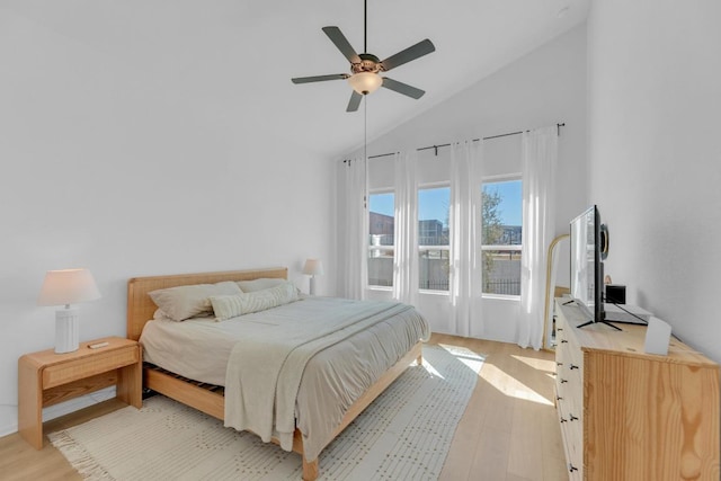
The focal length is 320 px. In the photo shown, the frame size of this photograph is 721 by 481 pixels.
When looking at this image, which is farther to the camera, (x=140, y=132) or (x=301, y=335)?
(x=140, y=132)

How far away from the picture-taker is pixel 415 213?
192 inches

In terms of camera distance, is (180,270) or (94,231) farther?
(180,270)

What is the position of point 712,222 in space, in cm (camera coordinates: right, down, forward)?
(128, -7, 115)

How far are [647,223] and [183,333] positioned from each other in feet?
10.6

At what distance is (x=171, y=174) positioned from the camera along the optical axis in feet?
10.5

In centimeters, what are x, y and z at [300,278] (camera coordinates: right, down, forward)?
(-95, 60, 497)

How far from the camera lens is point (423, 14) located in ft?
10.3

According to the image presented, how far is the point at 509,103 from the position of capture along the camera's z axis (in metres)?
4.34

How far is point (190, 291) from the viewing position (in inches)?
116

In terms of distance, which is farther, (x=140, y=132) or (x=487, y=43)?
(x=487, y=43)

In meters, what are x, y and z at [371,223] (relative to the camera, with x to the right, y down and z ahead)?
(0.18, -0.29, 5.46)

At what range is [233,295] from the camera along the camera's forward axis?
10.1 feet

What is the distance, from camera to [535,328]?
4.02 meters

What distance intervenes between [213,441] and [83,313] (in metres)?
1.52

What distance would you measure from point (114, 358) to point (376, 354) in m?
2.00

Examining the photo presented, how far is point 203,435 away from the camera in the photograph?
2.22 meters

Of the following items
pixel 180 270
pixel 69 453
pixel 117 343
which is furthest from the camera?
pixel 180 270

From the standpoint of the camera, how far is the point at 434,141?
15.8ft

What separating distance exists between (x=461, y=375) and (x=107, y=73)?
4.26m

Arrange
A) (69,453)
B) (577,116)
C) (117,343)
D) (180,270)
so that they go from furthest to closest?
1. (577,116)
2. (180,270)
3. (117,343)
4. (69,453)

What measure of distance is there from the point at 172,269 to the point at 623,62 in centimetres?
421

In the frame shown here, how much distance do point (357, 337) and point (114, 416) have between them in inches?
78.4
